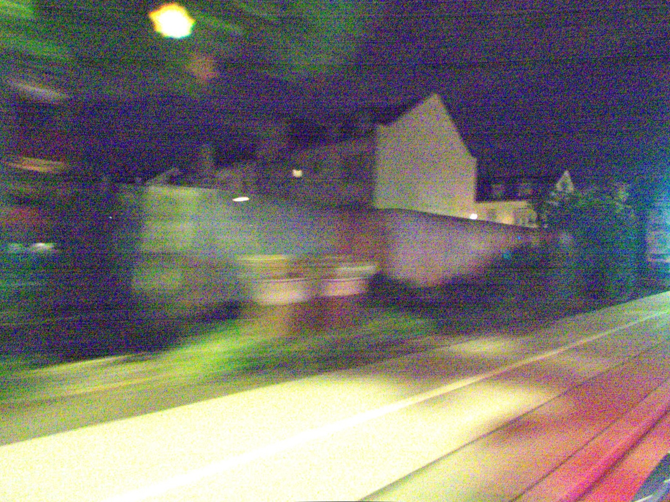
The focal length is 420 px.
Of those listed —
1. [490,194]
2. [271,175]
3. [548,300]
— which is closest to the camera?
[548,300]

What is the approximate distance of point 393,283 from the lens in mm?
6808

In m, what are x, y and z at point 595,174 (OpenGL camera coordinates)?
(14.72, 4.15, -22.95)

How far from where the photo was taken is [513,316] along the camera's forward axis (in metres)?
7.43

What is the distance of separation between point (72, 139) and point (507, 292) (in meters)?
14.8

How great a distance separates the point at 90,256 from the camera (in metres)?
6.87

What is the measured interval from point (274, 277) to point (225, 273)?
3.89 ft

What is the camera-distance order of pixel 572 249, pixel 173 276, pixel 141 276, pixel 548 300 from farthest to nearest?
pixel 572 249
pixel 548 300
pixel 141 276
pixel 173 276

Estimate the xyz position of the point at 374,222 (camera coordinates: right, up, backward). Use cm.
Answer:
(70, 47, -724)

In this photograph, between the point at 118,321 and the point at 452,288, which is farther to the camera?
the point at 452,288

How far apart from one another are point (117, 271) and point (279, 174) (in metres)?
21.7

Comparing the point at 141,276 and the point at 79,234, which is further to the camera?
the point at 79,234

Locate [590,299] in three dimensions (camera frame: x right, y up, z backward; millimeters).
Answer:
(6331, -1147, -10114)

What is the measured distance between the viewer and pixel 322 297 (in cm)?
530

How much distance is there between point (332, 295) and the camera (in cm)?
521

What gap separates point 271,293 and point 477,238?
5.53m

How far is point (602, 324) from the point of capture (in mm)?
7339

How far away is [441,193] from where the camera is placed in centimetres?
2569

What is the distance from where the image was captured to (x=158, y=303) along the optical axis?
19.1 feet

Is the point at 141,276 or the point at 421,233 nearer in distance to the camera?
the point at 141,276

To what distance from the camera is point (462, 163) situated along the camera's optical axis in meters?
27.1

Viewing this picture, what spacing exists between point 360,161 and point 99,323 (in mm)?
18039

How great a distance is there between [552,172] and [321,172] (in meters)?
27.3
